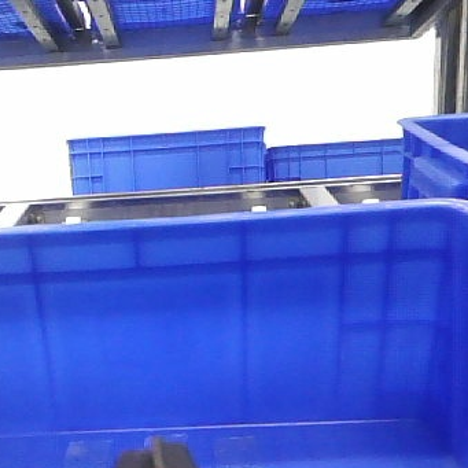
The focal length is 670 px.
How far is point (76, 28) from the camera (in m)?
1.72
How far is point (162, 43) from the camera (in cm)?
174.4
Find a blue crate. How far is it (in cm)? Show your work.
Position in the image: (228, 157)
Opposite edges: (70, 167), (264, 154)
Span in pixels = √((264 - 70)² + (167 - 154)²) = 194 px
Physical span ≈ 38.6 cm
Depth = focal length × physical span / span in pixels = 670 × 38.6 / 194 = 133.3 cm
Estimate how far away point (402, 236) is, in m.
0.42
